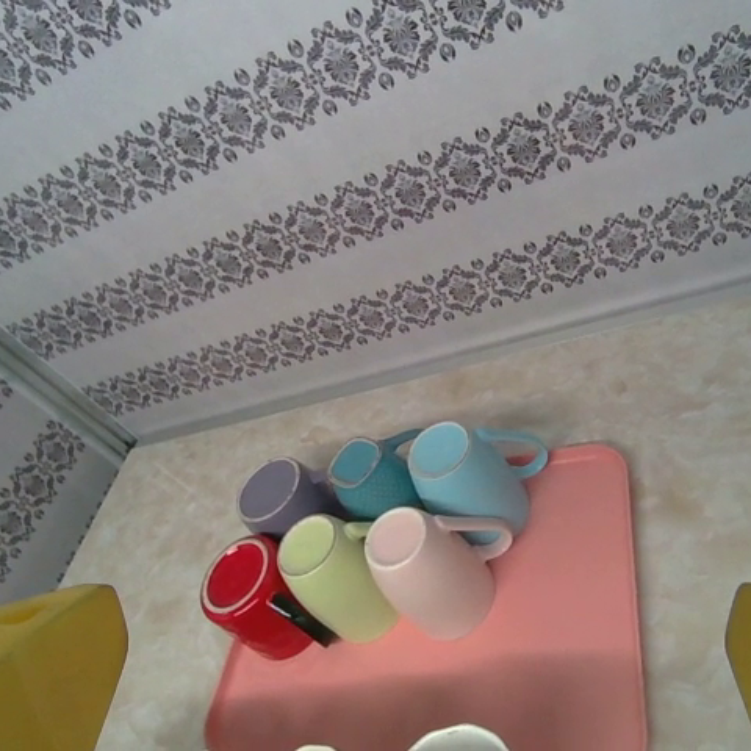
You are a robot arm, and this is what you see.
- Which way, left or right in the camera view, would the green mug at pixel x=319, y=559 need to slide to close the horizontal gap with the light blue mug at pixel x=462, y=477?
Options: right | left
- right
- Which piece, right or left, would the green mug at pixel x=319, y=559 land in if the picture were sliced top to bottom at a point between the green mug at pixel x=319, y=559 and the light blue mug at pixel x=462, y=477?
Options: right | left
- left
- To slide the pink tray at pixel x=545, y=673 toward the centre of the photo, which side of it should I push, left or right?
Options: right | left
- right
- If the camera were level and pointing due south, would the pink tray at pixel x=545, y=673 be toward the east or west?
Options: east | west
- west
